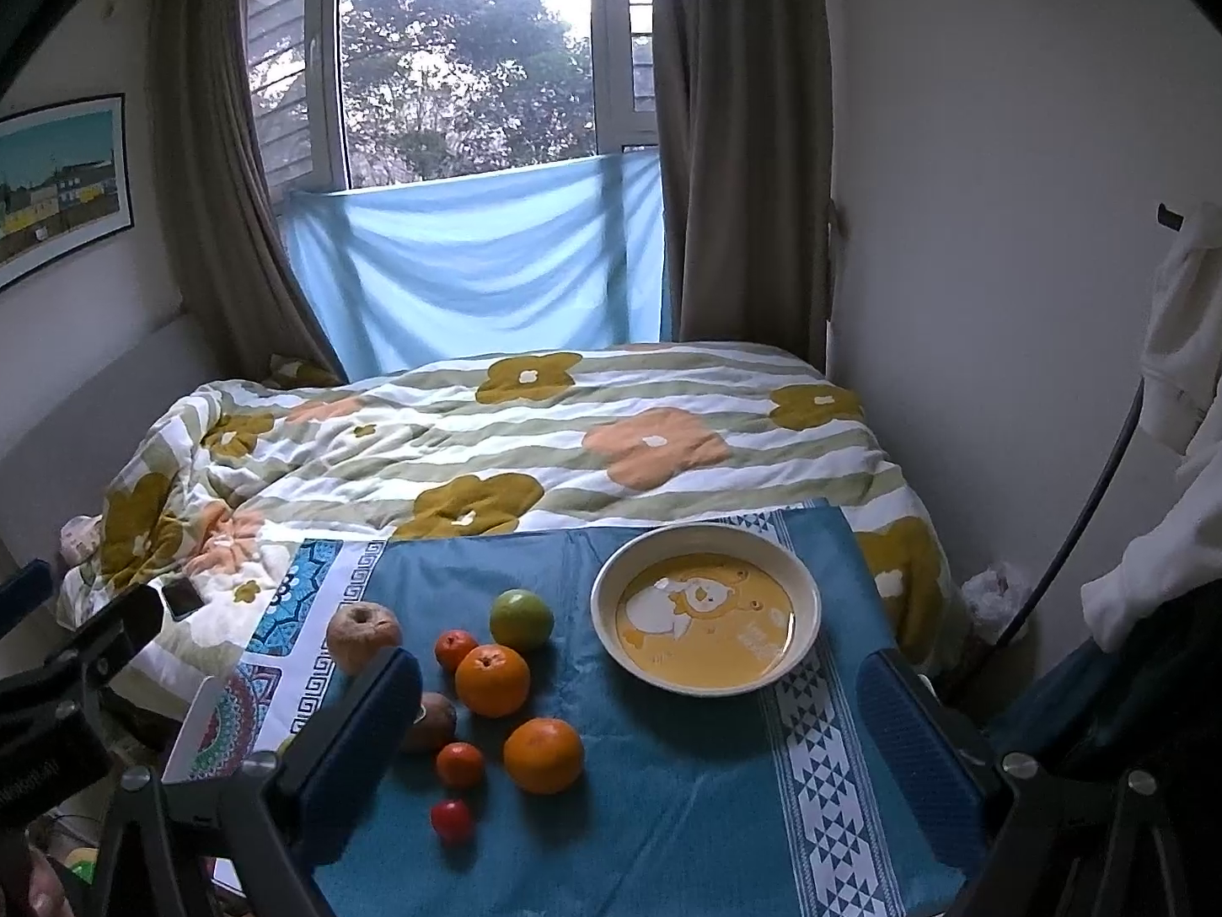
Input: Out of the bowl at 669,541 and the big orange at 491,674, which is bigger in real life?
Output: the bowl
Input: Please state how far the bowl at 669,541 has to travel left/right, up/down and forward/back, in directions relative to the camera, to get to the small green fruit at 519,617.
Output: left by 13.0 centimeters, then down by 5.7 centimeters, then back by 9.6 centimeters
